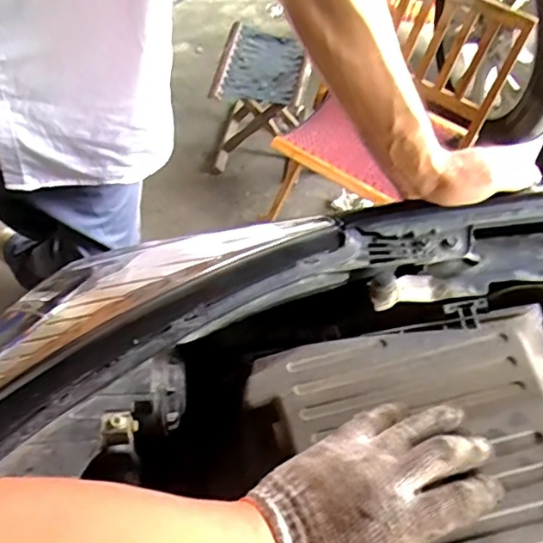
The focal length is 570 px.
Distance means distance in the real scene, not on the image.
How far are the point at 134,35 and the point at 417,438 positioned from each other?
1.545 ft

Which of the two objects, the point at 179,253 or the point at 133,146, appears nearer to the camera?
the point at 179,253

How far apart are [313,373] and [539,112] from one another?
1.262m

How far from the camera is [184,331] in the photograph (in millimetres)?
491

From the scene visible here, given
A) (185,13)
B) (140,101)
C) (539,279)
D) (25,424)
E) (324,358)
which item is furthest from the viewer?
(185,13)

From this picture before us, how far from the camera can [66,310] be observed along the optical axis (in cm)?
50.6

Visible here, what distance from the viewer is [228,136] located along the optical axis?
1.737 m

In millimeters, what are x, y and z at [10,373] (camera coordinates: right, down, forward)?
(-222, 87, 483)

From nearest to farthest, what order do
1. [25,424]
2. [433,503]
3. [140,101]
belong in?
1. [433,503]
2. [25,424]
3. [140,101]

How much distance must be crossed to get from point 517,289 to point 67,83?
1.690ft

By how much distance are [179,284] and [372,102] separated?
0.759 feet

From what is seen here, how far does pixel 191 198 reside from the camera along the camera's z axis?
1689 mm

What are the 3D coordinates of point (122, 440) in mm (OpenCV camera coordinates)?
(-127, 144, 485)

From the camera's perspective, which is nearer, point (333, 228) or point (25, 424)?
point (25, 424)

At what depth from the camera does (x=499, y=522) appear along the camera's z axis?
15.47 inches

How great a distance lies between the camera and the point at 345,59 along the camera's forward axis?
0.482m

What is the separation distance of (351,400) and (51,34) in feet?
1.502

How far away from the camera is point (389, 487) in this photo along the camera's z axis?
362 mm

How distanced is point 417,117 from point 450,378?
0.226m

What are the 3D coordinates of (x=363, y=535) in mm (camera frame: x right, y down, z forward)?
(56, 162, 348)

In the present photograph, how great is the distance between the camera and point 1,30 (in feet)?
1.807

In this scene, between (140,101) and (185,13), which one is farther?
(185,13)

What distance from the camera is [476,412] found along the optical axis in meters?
0.442
